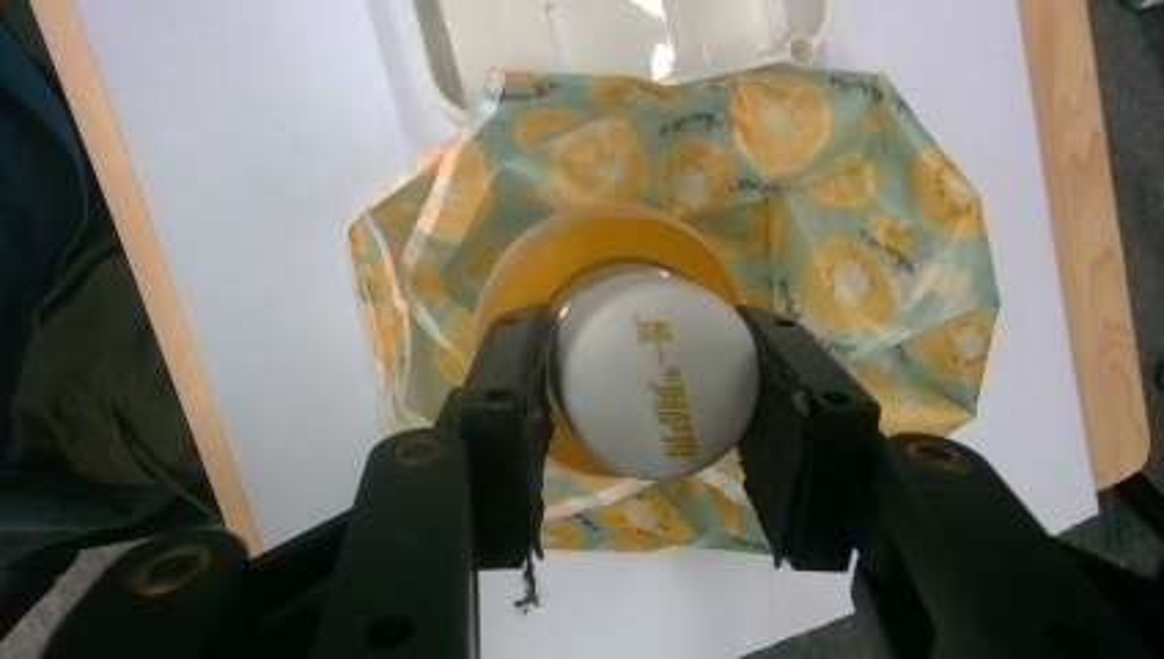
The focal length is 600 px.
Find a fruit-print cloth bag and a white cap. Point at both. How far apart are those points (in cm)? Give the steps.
Fruit-print cloth bag: at (786, 155), depth: about 27.3 cm
White cap: at (657, 366), depth: about 8.9 cm
Gap across the image: about 11.9 cm
Depth gap = 27.3 - 8.9 = 18.4 cm
Distance = sqrt(gap across the image^2 + depth gap^2) = sqrt(11.9^2 + 18.4^2) = 21.9 cm
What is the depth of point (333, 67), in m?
0.29
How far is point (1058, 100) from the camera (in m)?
0.39
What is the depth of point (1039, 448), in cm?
38.5
